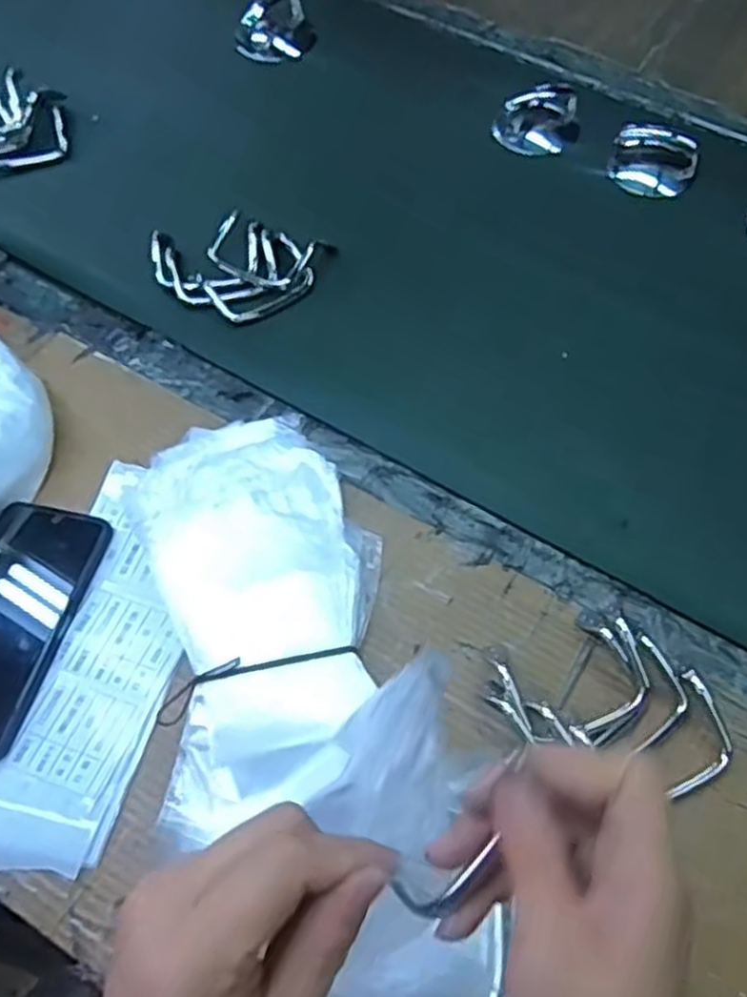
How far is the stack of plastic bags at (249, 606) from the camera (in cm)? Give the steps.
Endpoints: (230, 423), (286, 801)
Real size ≈ 25.5 cm
Apparent size = √((286 - 230)² + (801 - 423)²) = 382 px
Focal length ≈ 770 px
Depth = focal length · real size / apparent size = 770 · 25.5 / 382 = 51.4 cm
